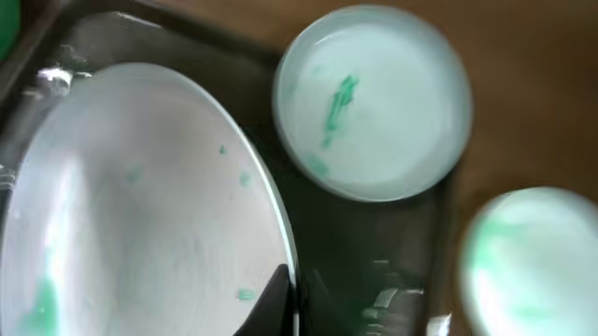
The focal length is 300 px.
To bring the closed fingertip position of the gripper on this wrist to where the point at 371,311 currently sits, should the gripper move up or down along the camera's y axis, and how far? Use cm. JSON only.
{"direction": "down", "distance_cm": 9.4}

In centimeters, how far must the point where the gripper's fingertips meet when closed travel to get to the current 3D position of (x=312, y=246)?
18.2

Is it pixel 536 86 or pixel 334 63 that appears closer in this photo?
pixel 334 63

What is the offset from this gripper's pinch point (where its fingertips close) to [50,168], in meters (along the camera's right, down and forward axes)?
(-0.127, -0.034, 0.061)

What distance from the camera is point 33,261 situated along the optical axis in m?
0.16

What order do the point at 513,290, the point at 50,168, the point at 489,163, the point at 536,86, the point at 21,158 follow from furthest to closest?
the point at 536,86 → the point at 489,163 → the point at 513,290 → the point at 21,158 → the point at 50,168

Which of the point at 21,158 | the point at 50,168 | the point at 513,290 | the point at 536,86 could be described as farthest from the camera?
the point at 536,86

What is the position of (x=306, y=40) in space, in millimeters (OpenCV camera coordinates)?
(9, -120, 287)

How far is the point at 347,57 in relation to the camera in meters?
0.30

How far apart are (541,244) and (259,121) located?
316 millimetres

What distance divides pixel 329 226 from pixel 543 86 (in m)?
0.34

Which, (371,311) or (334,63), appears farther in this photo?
(334,63)

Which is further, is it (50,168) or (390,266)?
(390,266)

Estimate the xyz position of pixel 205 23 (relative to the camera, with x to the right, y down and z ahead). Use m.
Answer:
(-0.091, -0.144, 0.302)

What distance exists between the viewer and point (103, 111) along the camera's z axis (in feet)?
0.47

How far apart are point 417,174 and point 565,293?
195 millimetres

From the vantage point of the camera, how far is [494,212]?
0.977ft

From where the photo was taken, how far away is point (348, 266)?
0.899ft

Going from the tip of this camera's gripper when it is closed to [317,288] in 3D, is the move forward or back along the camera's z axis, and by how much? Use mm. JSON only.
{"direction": "back", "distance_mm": 20}

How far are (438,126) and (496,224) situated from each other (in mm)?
116

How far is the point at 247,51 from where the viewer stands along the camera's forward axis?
0.31m

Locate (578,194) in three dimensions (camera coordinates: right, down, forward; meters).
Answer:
(0.329, 0.032, 0.349)

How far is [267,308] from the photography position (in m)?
0.07

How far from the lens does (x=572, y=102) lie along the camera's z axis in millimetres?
385

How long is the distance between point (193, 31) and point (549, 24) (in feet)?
1.54

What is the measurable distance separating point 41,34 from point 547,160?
54.6cm

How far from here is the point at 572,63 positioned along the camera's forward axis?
1.323ft
